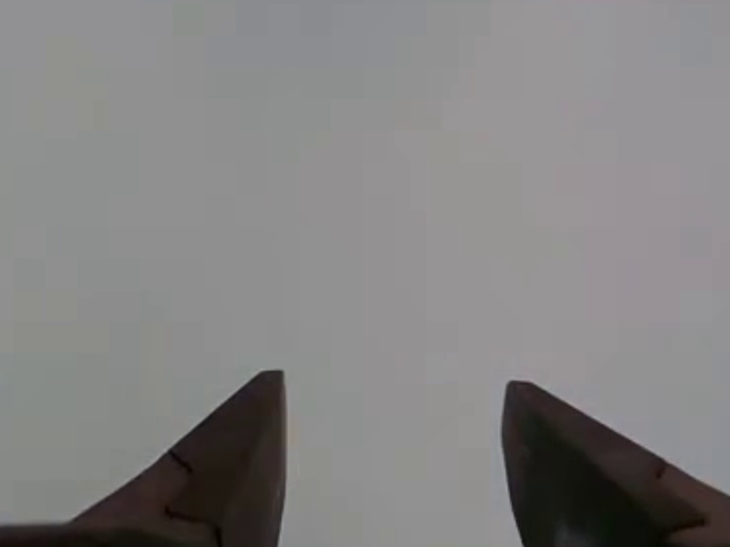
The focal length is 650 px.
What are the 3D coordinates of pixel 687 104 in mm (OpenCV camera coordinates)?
(155, -81, 320)

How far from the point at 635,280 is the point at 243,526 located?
25.4 cm

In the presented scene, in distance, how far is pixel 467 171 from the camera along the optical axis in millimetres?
294

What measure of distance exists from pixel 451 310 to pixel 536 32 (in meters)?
0.150

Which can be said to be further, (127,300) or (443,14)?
(443,14)

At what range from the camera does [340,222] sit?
0.913ft

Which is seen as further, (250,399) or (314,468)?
(314,468)

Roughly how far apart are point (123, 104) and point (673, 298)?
25.7 centimetres

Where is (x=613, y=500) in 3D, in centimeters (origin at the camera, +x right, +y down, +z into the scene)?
(2.8, 2.5, 7.2)

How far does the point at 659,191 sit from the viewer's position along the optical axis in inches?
11.91

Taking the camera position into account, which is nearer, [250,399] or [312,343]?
[250,399]

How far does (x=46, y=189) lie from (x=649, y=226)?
26.5 cm

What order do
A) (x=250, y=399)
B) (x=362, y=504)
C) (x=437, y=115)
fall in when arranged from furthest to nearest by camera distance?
(x=437, y=115) → (x=362, y=504) → (x=250, y=399)

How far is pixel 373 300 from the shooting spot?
0.269m

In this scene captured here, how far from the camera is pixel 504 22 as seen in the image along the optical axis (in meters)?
0.323

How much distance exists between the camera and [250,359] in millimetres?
255

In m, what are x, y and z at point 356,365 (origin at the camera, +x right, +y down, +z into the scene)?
(-0.004, 0.038, 0.260)

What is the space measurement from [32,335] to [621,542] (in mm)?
239

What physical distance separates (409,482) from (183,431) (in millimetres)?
90

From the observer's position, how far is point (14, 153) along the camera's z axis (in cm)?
27.0

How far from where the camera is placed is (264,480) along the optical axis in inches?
3.20

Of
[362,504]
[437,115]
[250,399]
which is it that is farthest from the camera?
[437,115]

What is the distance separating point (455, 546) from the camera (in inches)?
9.55
